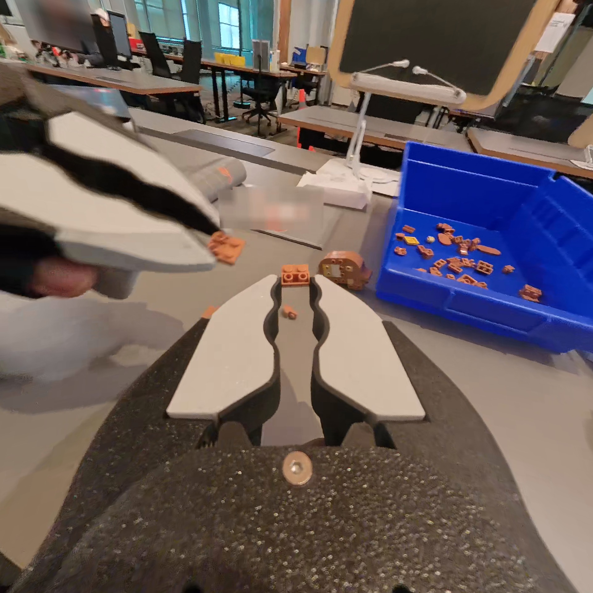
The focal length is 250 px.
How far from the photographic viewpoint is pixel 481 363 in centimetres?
22.5

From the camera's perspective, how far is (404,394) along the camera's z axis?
69mm

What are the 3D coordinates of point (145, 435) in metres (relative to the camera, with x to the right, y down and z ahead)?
(-0.035, 0.032, 0.058)

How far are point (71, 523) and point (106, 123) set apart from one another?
0.161 meters

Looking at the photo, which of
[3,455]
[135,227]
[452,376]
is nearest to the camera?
[135,227]

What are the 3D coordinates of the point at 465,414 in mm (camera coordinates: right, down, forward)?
(44, 30, 64)

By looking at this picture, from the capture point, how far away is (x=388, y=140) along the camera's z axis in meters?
1.468

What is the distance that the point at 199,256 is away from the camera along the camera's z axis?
0.373ft

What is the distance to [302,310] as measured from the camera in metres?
0.250

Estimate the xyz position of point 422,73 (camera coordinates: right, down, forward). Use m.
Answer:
(0.229, -0.404, 0.451)

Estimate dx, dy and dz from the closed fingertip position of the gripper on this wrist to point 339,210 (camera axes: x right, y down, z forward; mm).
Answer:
(72, -133, 271)

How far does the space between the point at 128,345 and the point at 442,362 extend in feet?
0.877

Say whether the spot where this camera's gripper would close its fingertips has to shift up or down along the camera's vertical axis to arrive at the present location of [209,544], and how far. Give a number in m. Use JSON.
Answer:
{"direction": "down", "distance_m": 0.050}

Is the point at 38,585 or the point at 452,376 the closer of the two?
the point at 38,585

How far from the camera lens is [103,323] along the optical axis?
213 mm

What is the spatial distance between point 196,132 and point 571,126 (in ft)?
8.288

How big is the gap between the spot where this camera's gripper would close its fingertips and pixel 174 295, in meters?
0.157

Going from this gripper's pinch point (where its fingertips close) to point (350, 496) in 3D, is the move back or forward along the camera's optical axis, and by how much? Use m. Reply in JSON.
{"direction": "back", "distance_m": 0.098}

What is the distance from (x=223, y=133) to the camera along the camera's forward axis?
0.693m

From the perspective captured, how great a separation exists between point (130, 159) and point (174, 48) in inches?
230.16

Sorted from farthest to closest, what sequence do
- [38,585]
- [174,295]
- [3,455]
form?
[174,295] > [3,455] > [38,585]

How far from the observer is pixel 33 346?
0.191 metres

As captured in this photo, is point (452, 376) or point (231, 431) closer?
point (231, 431)

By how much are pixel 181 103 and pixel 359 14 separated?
2679mm

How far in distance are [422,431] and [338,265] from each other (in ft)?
0.707

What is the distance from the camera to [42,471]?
0.140 meters

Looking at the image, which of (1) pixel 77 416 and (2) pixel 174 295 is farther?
(2) pixel 174 295
